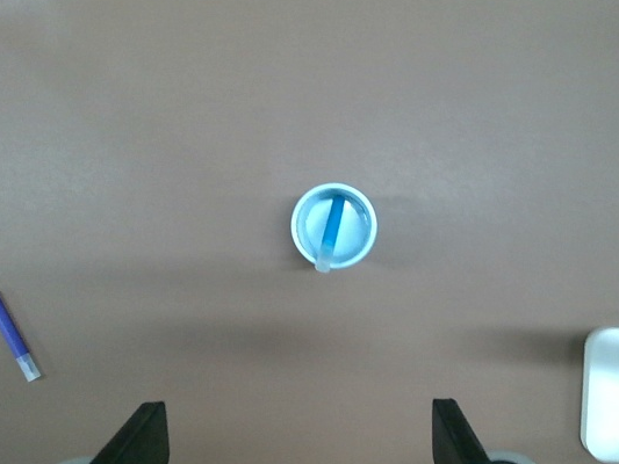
Determine the distance from pixel column 136, row 370 to pixel column 128, row 8. Use cm.
46.7
What distance separates pixel column 580, row 287 from the camera? Use cm.
54.8
How far back from the lens is pixel column 30, row 171? Use cm.
60.1
Any idea how far pixel column 546, row 27 is from pixel column 30, row 171? Use cm.
67.9
What's the as-the-crow-flies distance from pixel column 580, row 287 to pixel column 466, row 102? Use cm.
27.4
What's the distance from my viewpoint to pixel column 251, row 168? Use cm.
57.8
Report the depth value at pixel column 546, row 27. Use cm.
54.2
